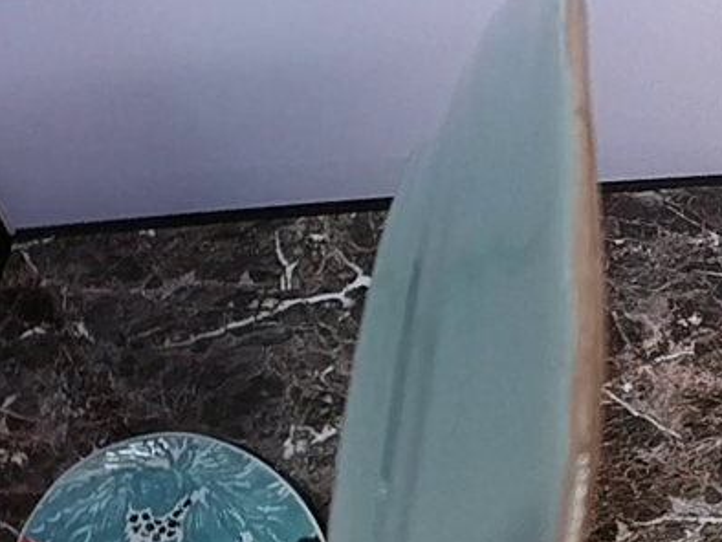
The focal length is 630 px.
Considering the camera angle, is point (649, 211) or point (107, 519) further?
point (649, 211)

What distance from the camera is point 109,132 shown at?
53.9cm

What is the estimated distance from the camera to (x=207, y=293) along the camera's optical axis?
544 millimetres

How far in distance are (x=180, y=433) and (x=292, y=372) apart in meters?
0.109

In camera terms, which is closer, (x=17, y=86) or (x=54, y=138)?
(x=17, y=86)

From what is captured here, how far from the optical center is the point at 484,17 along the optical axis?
495 millimetres

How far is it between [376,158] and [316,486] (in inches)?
12.50

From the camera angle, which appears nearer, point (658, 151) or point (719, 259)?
point (719, 259)

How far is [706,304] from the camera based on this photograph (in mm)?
534

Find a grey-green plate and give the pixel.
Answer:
(481, 337)

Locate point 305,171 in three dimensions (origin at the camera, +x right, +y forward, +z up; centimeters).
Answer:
(-5.5, 60.7, 9.7)

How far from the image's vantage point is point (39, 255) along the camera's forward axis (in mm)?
570

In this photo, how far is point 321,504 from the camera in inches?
16.76

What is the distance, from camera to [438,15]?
0.491 meters

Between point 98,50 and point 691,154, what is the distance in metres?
0.633

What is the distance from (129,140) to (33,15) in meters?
0.150

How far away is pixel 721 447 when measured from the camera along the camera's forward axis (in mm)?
442

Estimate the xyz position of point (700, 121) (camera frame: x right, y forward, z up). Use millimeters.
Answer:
(376, 610, 160)
